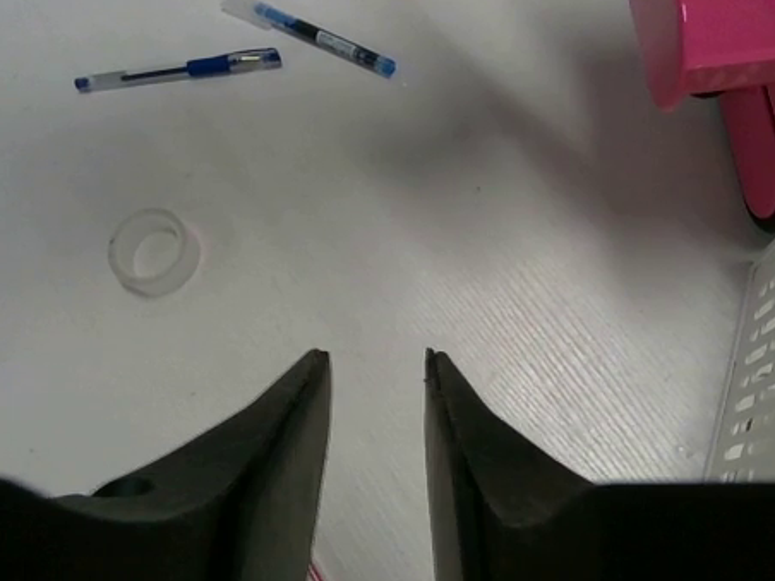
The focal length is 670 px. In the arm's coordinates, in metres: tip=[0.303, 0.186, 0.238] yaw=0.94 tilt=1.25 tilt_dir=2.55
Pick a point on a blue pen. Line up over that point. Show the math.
Blue pen: pixel (239, 4)
Where the gripper would land: (445, 473)
Error right in the picture ≈ -0.142 m
Error up in the picture ≈ 0.323 m
Picture right, in the arm's axes = (cos(yaw), sin(yaw)) = (cos(0.94), sin(0.94)) = (0.590, 0.808)
Picture up, in the arm's axes = (-sin(yaw), cos(yaw)) = (-0.808, 0.590)
Move = error right * picture right + error up * picture up = -0.142 * (0.590, 0.808) + 0.323 * (-0.808, 0.590) = (-0.345, 0.076) m
Goal = tip + move = (0.303, 0.186) + (-0.345, 0.076) = (-0.042, 0.262) m
Distance to move = sqrt((-0.345)^2 + 0.076^2) = 0.353 m
Lined up to begin with (within 0.02 m)? 0.353 >= 0.02, so no
